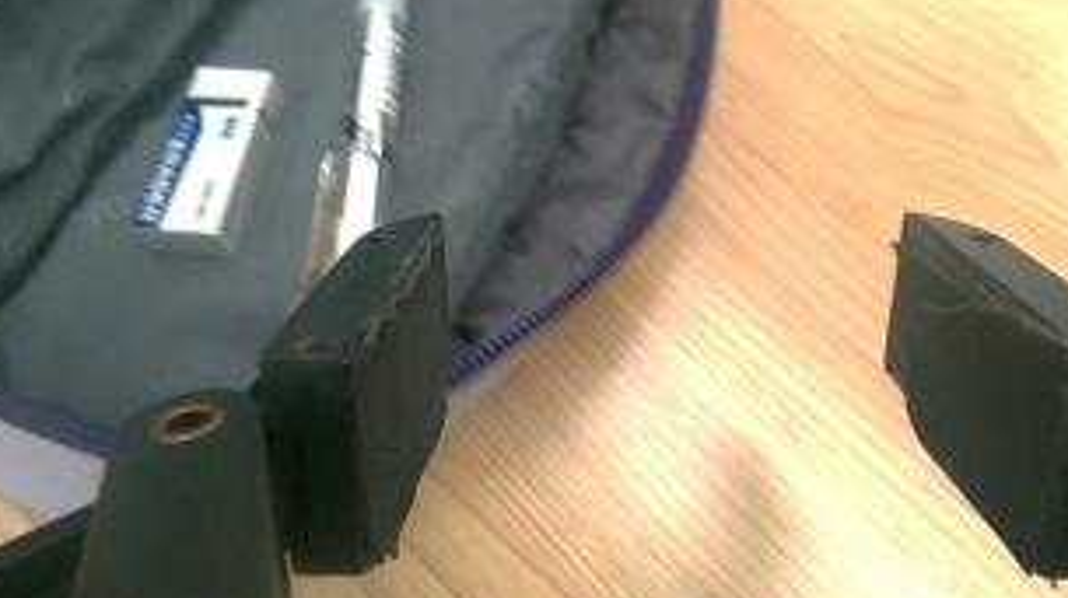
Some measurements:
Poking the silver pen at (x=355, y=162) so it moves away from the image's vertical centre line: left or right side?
Right

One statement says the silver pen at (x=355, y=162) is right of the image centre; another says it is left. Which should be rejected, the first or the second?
The first

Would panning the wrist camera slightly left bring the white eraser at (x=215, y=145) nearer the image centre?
Yes

